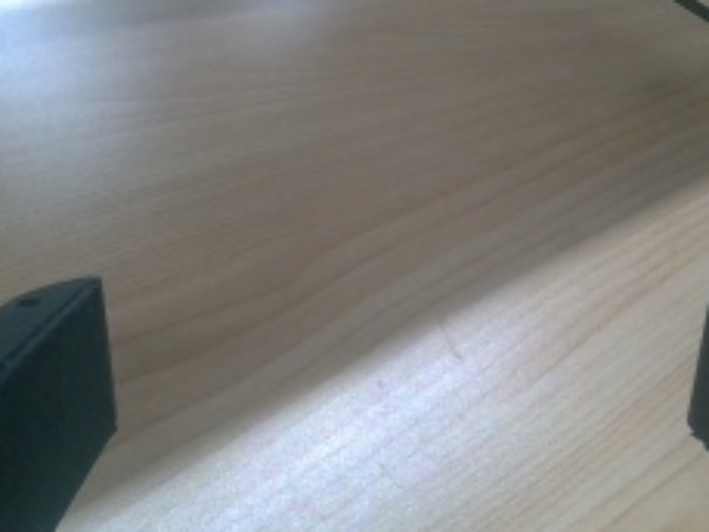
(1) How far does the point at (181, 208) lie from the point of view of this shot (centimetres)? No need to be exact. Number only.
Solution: 21
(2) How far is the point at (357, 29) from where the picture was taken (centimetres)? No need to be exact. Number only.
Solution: 30
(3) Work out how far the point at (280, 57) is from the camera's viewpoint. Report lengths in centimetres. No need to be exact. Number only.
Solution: 28
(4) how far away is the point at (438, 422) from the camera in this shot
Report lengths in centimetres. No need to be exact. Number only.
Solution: 17
